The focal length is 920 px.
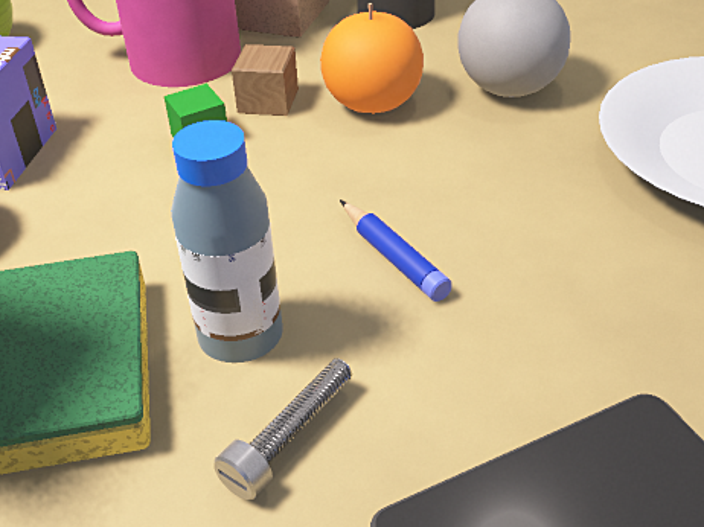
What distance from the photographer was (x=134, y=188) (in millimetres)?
552

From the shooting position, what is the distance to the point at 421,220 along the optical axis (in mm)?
518

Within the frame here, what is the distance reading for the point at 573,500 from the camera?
36.8 centimetres

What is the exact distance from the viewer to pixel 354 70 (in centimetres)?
56.4

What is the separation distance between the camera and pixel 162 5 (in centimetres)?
60.0

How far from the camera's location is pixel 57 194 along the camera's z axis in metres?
0.550

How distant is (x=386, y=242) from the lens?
1.591 ft

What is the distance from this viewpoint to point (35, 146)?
1.903ft
